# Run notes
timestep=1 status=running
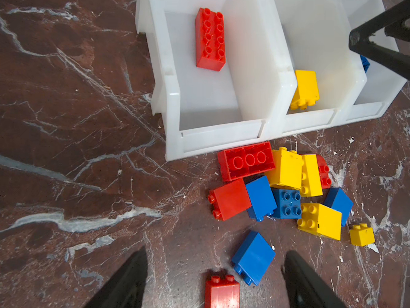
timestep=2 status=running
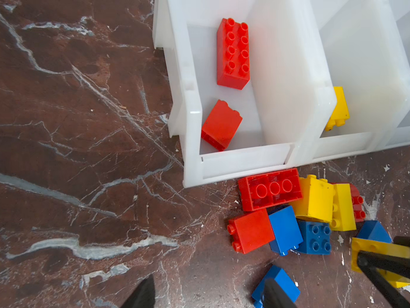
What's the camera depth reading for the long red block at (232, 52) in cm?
approx. 21.4cm
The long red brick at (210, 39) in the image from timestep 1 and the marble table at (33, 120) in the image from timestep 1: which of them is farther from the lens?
the long red brick
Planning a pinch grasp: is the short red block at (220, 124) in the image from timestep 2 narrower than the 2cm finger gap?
no
